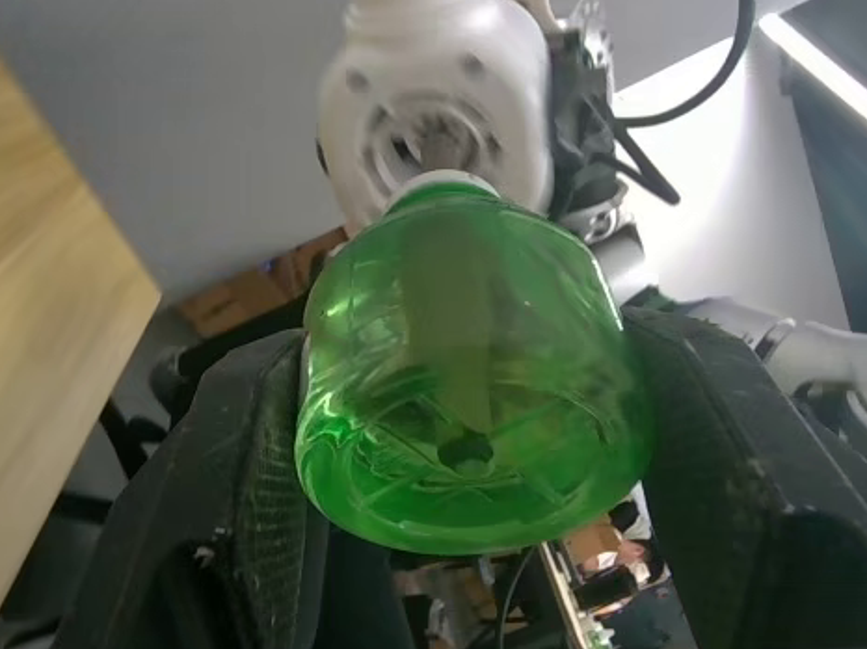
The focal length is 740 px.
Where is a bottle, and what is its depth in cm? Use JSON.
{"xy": [473, 421], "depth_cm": 8.7}
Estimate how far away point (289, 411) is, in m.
0.089
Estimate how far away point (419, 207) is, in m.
0.106
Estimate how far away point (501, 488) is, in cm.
9.4
